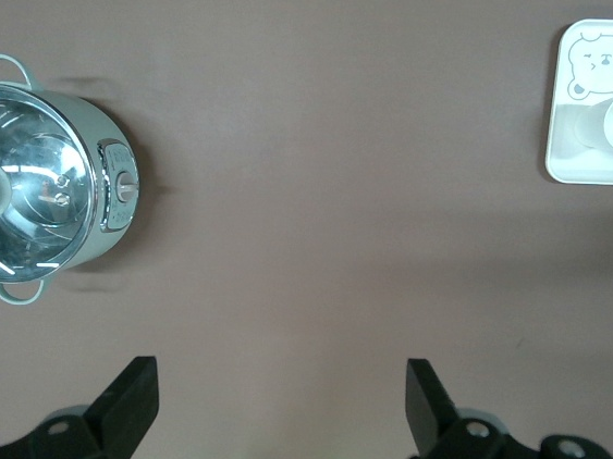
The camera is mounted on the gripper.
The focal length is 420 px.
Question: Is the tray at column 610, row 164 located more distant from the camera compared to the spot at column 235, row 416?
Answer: no

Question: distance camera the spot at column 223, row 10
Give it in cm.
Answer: about 58.9cm

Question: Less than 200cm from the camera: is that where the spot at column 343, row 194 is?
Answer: yes

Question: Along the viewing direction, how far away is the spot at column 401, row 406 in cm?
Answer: about 68.1cm

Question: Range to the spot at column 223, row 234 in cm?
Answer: about 64.5cm

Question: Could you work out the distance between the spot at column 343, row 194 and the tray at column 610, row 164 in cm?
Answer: about 38.2cm

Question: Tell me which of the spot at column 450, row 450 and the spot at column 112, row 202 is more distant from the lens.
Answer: the spot at column 112, row 202

